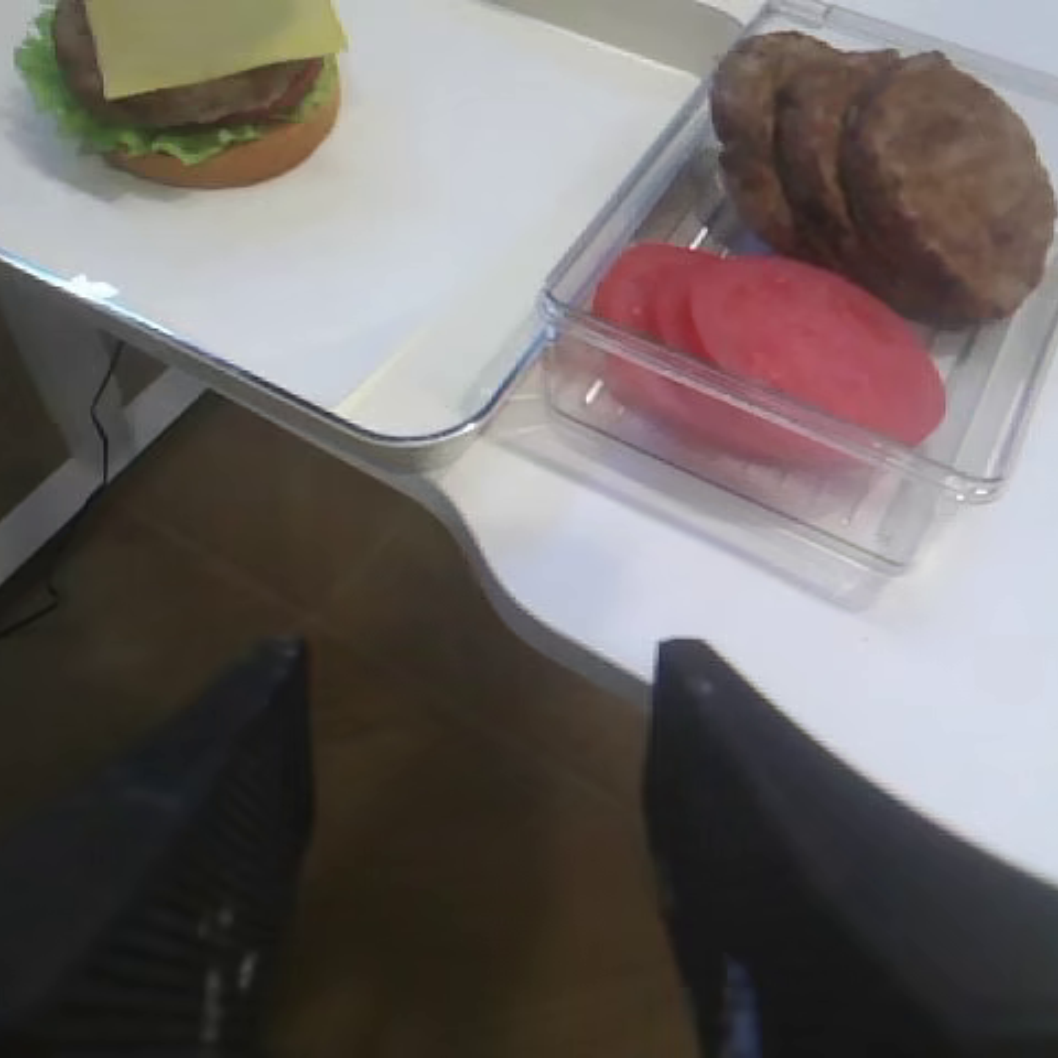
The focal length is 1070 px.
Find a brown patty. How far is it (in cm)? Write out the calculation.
Pixel: (948, 188)
Endpoints: (912, 59), (983, 319)
Size in pixels = √((983 - 912)² + (319 - 59)²) = 270 px
Physical size ≈ 8.8 cm
Distance = focal length · physical size / size in pixels = 1070 · 8.8 / 270 = 34.9 cm
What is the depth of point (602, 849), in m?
1.03
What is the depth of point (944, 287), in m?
0.34
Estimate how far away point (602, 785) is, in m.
1.06
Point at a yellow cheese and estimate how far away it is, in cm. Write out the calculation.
Pixel: (155, 42)
Endpoints: (98, 49), (342, 49)
Size in pixels = 342 - 98 = 244 px
Physical size ≈ 8.2 cm
Distance = focal length · physical size / size in pixels = 1070 · 8.2 / 244 = 36.0 cm
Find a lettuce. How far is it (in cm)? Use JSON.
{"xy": [36, 60], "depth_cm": 38.4}
